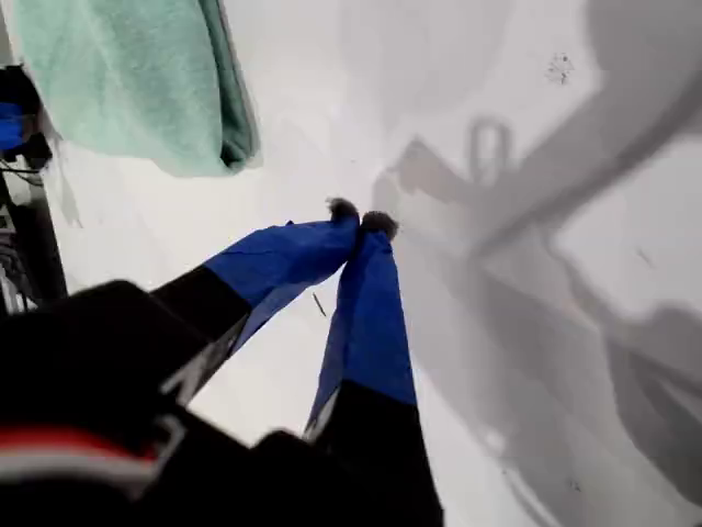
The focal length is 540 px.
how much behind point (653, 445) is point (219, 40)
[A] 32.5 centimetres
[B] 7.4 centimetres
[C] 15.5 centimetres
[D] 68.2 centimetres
[B] 7.4 centimetres

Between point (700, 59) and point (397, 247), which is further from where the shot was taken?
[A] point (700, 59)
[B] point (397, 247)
[B] point (397, 247)

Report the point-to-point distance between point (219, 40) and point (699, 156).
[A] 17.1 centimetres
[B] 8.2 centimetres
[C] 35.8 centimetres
[A] 17.1 centimetres

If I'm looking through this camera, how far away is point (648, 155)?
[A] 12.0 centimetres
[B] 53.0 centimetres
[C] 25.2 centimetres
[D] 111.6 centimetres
[A] 12.0 centimetres

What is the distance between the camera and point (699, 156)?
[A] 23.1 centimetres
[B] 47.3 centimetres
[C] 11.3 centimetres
[C] 11.3 centimetres

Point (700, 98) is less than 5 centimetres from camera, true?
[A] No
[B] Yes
[A] No

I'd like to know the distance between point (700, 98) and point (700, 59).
0.7 centimetres

